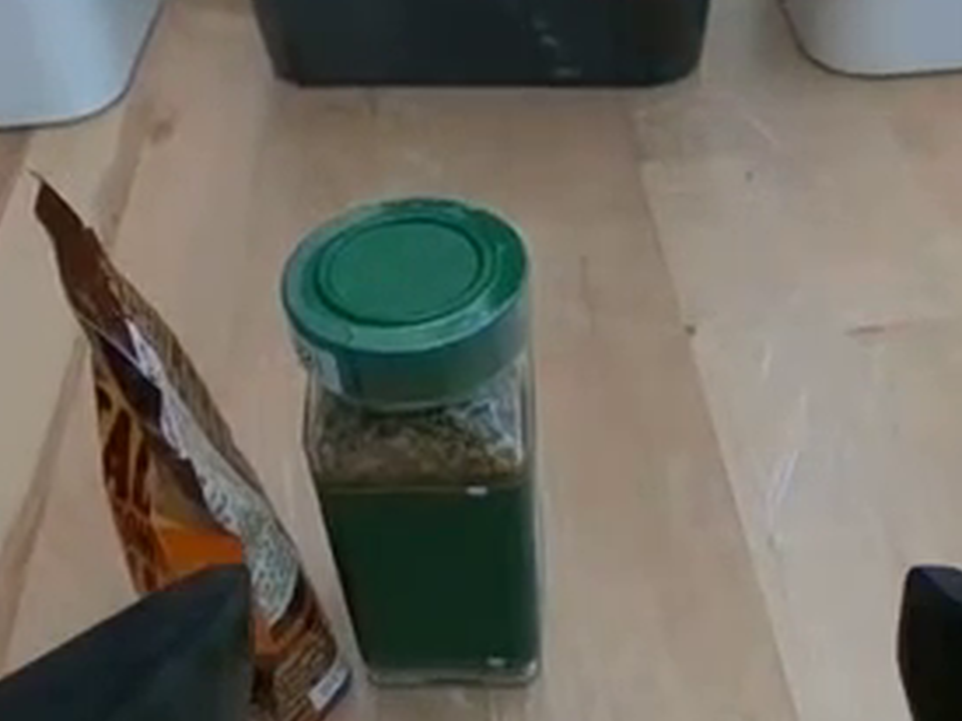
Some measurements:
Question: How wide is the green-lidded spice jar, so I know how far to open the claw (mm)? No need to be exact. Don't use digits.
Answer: Forty-two millimetres

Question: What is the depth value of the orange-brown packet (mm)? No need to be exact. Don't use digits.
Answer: One hundred eighty-nine millimetres

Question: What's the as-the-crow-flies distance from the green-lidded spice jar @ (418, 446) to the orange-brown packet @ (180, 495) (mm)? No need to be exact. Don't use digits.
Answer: Forty-three millimetres

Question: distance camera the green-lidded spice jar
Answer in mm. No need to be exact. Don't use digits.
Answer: Two hundred seven millimetres

